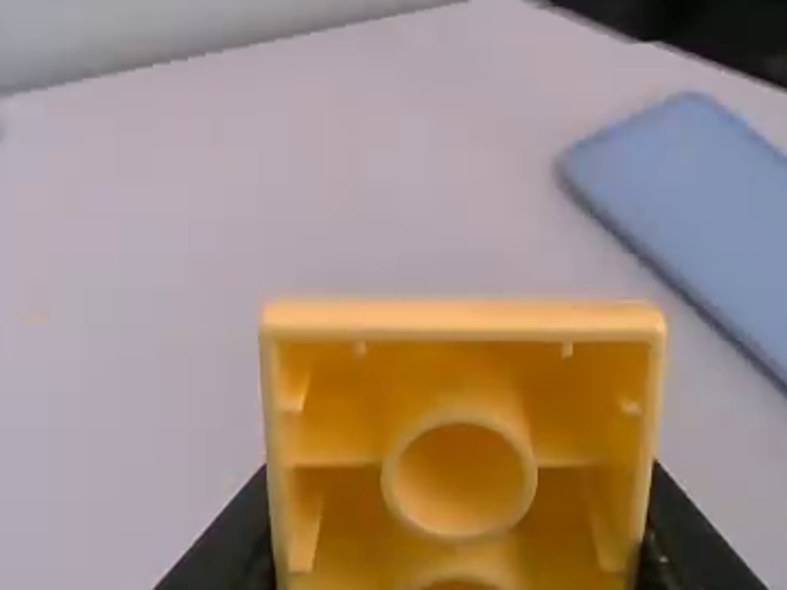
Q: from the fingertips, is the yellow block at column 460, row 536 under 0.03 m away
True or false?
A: True
